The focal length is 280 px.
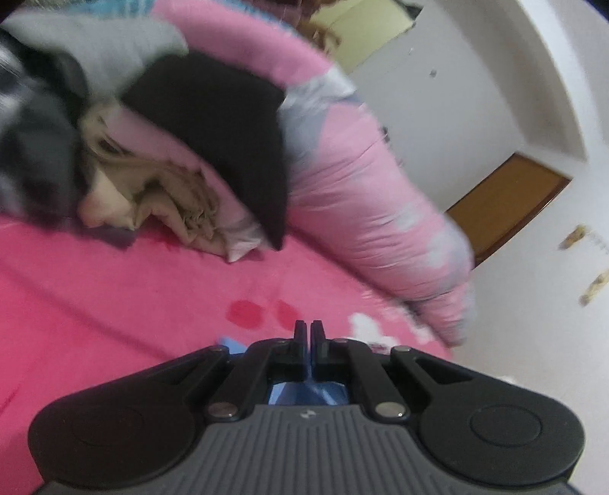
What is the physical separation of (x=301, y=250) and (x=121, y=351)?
0.366 meters

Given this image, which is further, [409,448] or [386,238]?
[386,238]

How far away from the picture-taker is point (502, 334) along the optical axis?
4.709 feet

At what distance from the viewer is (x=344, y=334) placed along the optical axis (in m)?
0.437

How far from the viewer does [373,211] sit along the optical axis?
50.1 cm

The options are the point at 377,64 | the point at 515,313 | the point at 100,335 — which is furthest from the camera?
the point at 377,64

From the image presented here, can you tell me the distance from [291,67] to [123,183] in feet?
1.016

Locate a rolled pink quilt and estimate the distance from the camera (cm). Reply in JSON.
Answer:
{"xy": [362, 198], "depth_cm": 47.7}

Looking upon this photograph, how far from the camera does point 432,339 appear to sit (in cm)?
85.6

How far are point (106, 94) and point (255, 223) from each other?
222mm

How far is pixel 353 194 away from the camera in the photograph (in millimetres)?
467

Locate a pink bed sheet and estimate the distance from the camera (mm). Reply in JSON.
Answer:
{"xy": [114, 289], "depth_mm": 191}

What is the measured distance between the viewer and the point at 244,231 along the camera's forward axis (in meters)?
0.328

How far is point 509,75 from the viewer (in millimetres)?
1804

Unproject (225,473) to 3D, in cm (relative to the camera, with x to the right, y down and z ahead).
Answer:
(-1.5, 3.9, 4.0)

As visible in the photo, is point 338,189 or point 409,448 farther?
point 338,189

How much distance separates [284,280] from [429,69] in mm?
2588

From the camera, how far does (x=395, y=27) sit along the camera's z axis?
161.6 centimetres

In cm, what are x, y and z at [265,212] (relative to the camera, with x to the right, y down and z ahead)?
(-4.9, -5.6, 32.9)
